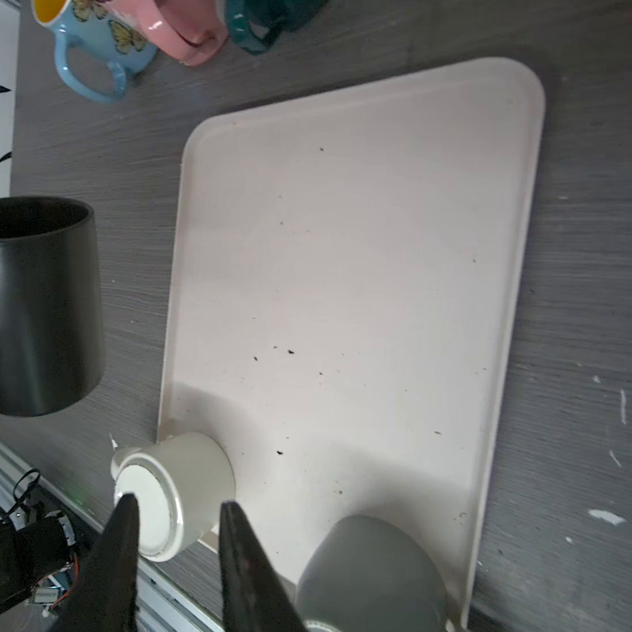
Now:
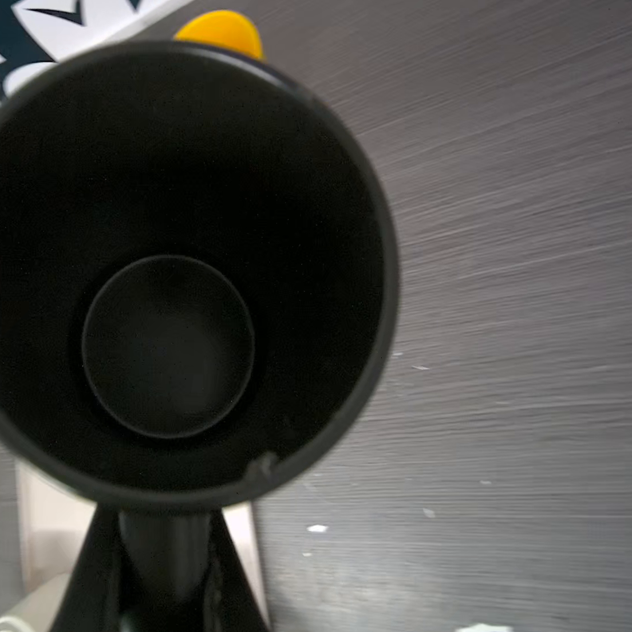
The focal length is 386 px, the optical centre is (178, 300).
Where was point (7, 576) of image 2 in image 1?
[139, 414]
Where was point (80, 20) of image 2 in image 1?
out of view
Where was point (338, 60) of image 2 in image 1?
out of view
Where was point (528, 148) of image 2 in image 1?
out of view
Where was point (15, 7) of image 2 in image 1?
out of view
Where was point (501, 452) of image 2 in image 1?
out of view
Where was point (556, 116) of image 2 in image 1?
out of view
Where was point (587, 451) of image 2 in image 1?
out of view
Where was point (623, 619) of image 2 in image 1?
out of view
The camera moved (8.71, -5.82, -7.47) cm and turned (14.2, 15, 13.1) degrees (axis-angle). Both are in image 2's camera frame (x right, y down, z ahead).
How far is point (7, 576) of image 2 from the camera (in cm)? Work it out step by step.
In image 1: (139, 414)
Lens distortion: small, but non-square pixels can throw off triangulation
Depth by eye ≈ 45.5 cm
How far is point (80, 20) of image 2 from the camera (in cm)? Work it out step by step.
In image 1: out of view, so can't triangulate
Depth by eye ≈ 46.5 cm
